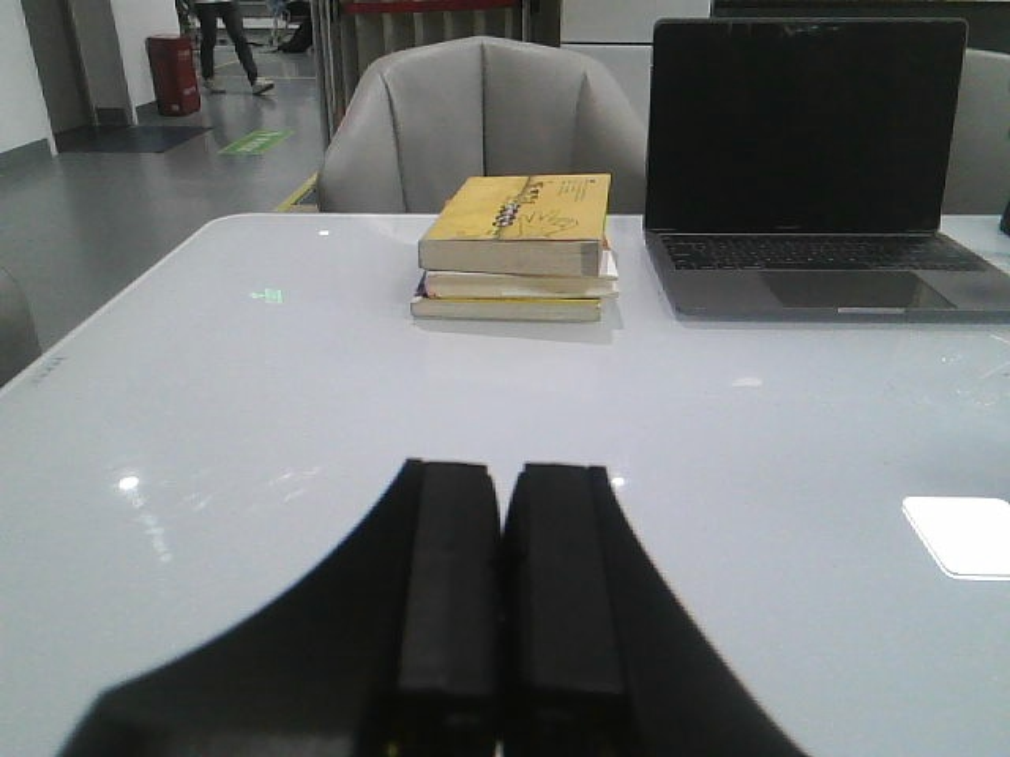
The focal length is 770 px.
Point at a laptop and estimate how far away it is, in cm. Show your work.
Location: (800, 130)
Edges: (647, 168), (946, 168)
Apparent size = 946 - 647 = 299 px
Actual size ≈ 29.7 cm
Depth = focal length * actual size / apparent size = 770 * 29.7 / 299 = 76.5 cm
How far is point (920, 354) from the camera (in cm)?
56.7
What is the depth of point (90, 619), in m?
0.338
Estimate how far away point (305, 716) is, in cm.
6.4
